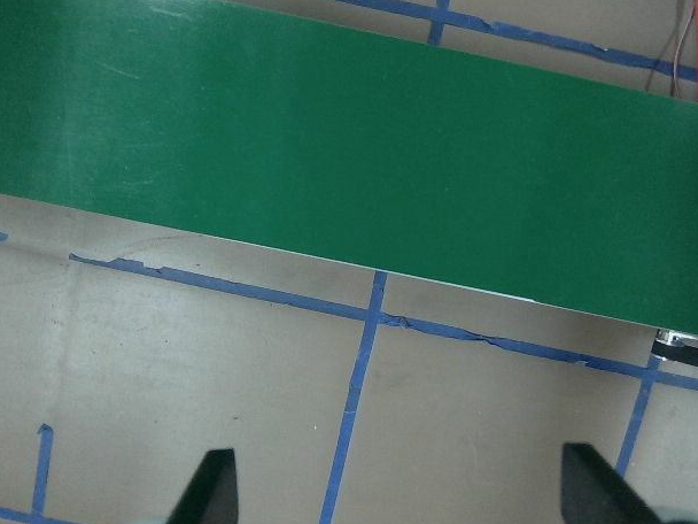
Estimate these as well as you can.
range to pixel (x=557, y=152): 34.9 centimeters
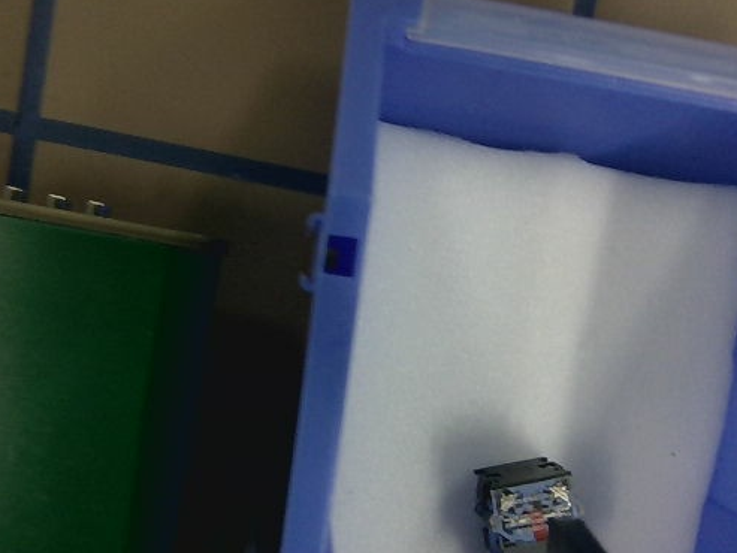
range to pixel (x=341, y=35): 32.2 centimeters
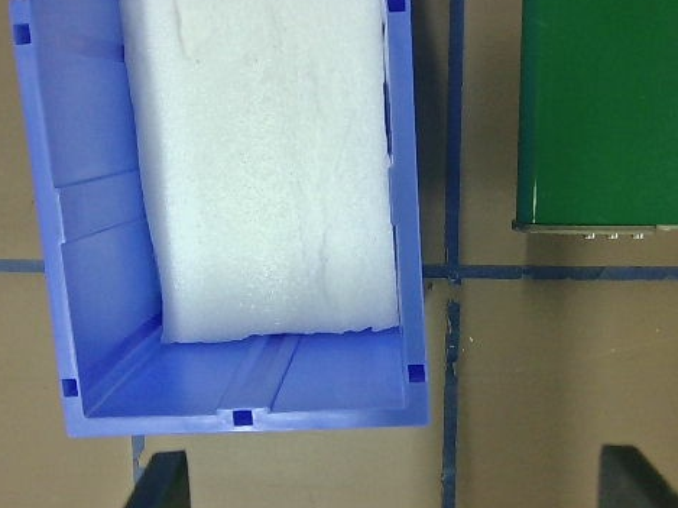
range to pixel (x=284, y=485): 52.8 centimeters
